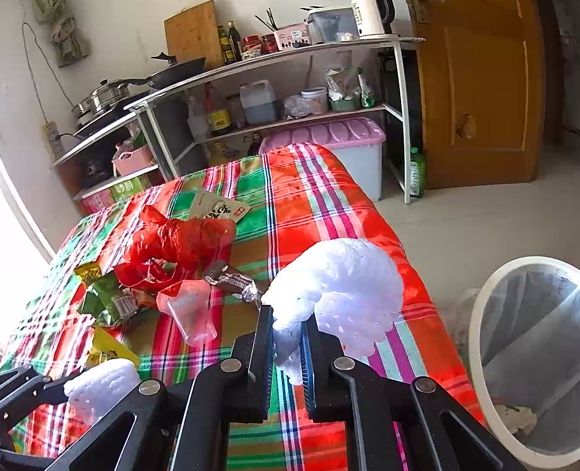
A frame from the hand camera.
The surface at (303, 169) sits 15 in from the camera.
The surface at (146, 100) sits 33 in from the camera.
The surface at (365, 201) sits 12 in from the camera.
